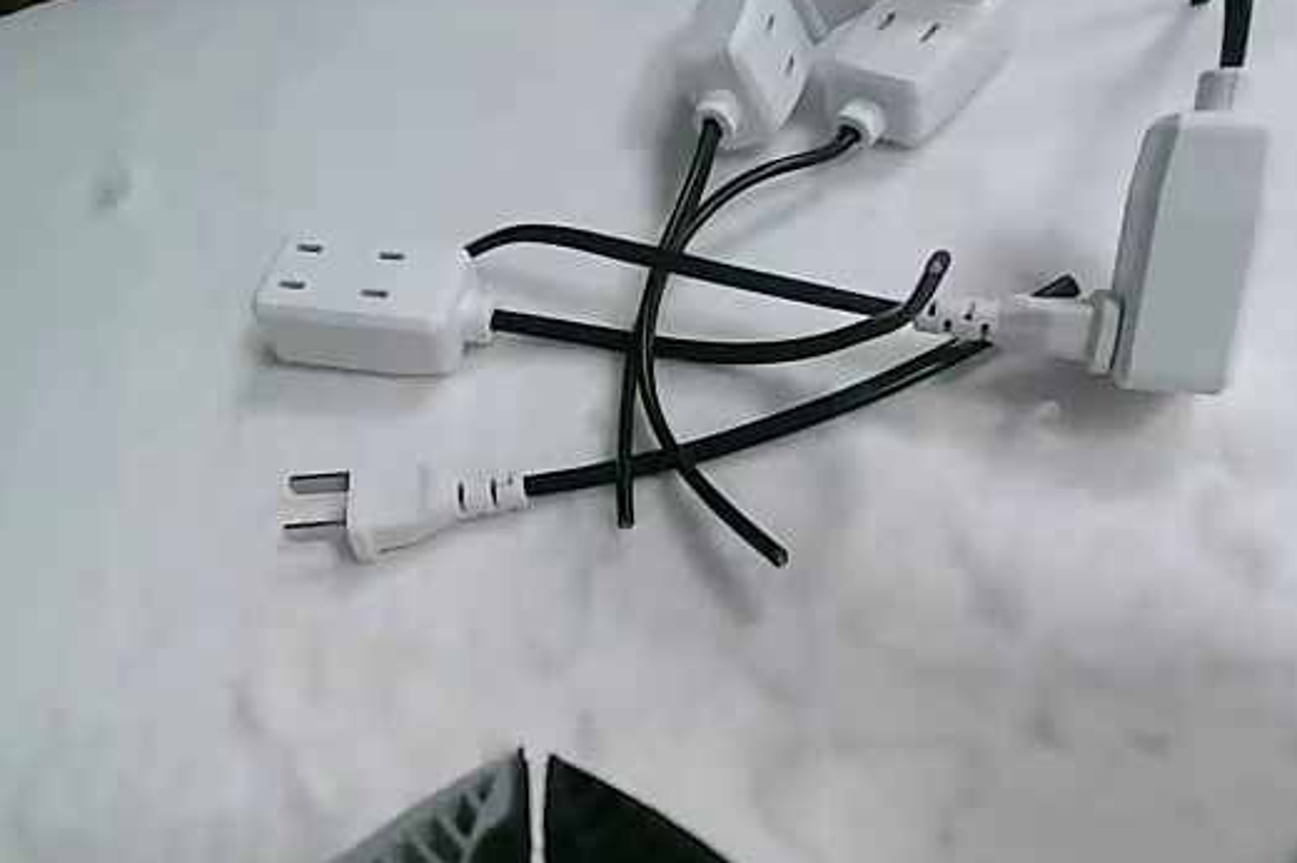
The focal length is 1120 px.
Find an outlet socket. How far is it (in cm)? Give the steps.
Pixel: (367, 308)
Edges: (255, 302), (491, 317)
Span in pixels = sqrt((491 - 255)**2 + (317 - 302)**2) = 236 px
Physical span ~ 5.6 cm
Depth = focal length * physical span / span in pixels = 1120 * 5.6 / 236 = 26.6 cm
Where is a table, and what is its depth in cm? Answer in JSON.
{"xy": [73, 692], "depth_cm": 24.4}
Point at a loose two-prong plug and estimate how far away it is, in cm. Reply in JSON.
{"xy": [382, 502], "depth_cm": 23.9}
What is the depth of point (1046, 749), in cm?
19.6
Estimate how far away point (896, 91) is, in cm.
26.5
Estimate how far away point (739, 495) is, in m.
0.236
